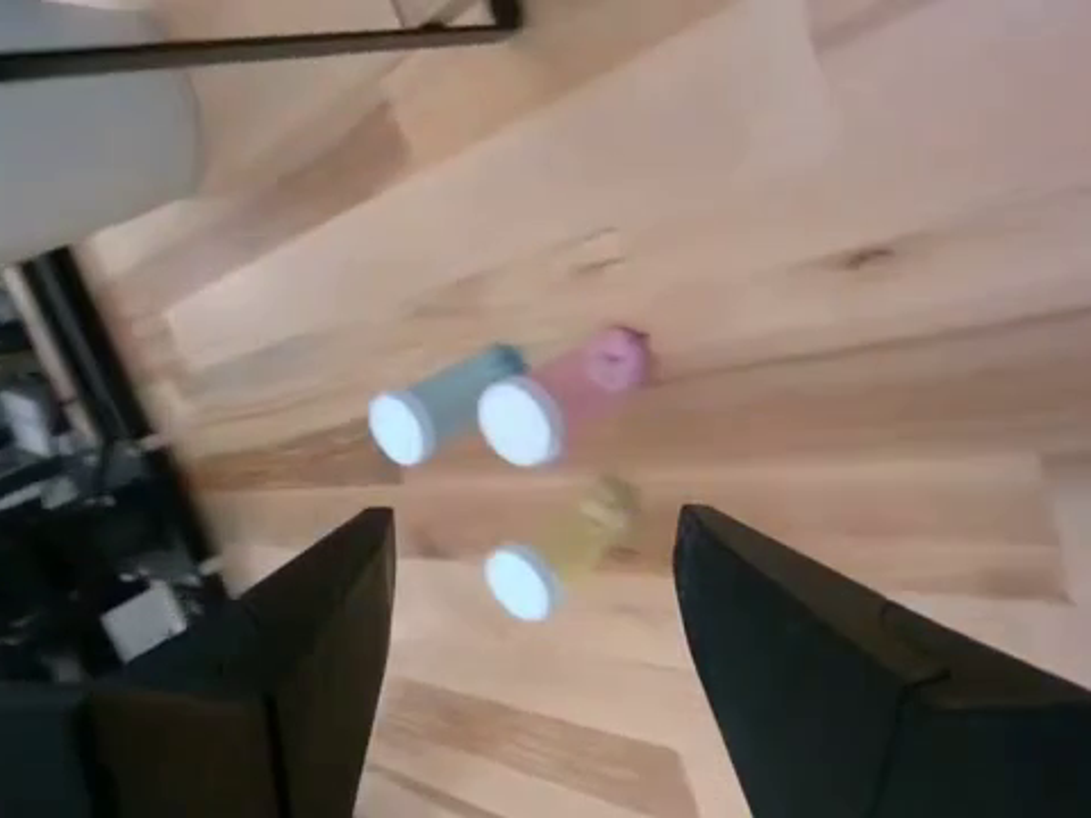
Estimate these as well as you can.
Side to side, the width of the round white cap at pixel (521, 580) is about 2.7 centimeters.
